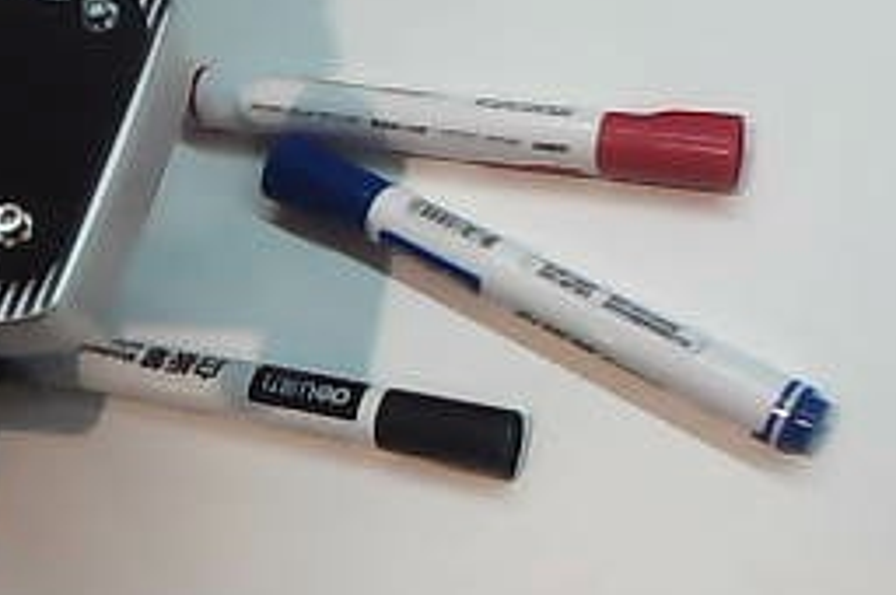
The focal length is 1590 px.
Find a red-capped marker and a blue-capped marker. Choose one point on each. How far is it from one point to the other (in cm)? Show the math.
Red-capped marker: pixel (656, 148), depth ≈ 35.4 cm
Blue-capped marker: pixel (306, 176), depth ≈ 38.1 cm
Offset across the image ≈ 7.9 cm
Depth offset = 38.1 - 35.4 = 2.7 cm
Total distance = √(offset across the image² + depth offset²) = √(7.9² + 2.7²) = 8.3 cm
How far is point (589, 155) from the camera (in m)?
0.360
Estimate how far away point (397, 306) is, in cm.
37.9
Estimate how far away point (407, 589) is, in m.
0.361
